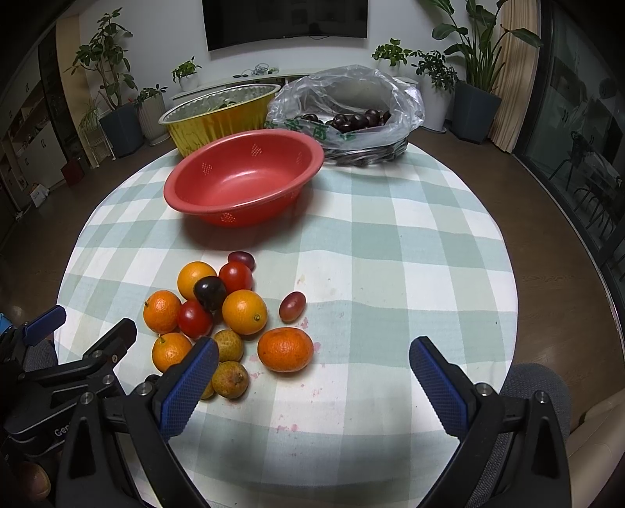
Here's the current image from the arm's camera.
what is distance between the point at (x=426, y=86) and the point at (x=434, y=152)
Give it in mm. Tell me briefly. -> The estimated distance from the point at (x=434, y=152) to the point at (x=426, y=86) is 637mm.
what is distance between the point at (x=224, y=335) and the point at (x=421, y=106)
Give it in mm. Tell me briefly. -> The estimated distance from the point at (x=421, y=106) to the point at (x=224, y=335) is 365mm.
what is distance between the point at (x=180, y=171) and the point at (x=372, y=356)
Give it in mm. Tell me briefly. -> The estimated distance from the point at (x=372, y=356) to the point at (x=180, y=171) is 303mm.
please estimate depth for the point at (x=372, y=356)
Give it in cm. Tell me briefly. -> The distance between the lens and the point at (x=372, y=356) is 17.5cm.
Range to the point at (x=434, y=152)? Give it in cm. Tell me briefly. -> The point at (x=434, y=152) appears at a camera distance of 137.7cm.
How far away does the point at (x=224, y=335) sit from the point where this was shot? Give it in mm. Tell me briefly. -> The point at (x=224, y=335) appears at a camera distance of 166mm.
